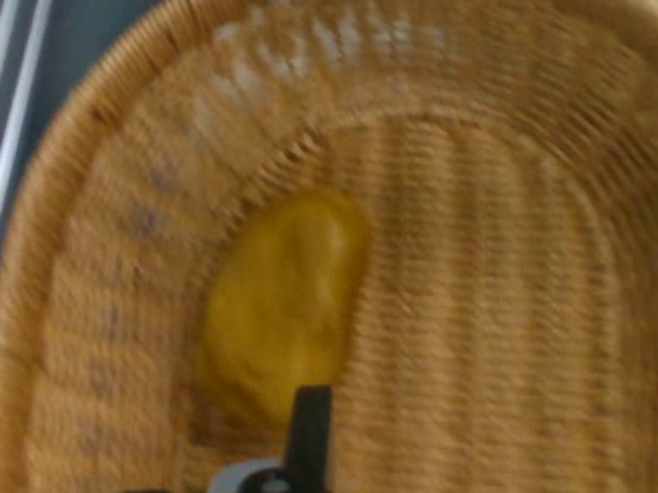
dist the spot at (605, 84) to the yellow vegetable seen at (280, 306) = 15 centimetres
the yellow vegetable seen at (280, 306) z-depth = 35 centimetres
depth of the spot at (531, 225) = 39 centimetres
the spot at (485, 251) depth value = 39 centimetres
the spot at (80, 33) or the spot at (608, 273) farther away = the spot at (80, 33)
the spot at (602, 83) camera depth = 37 centimetres
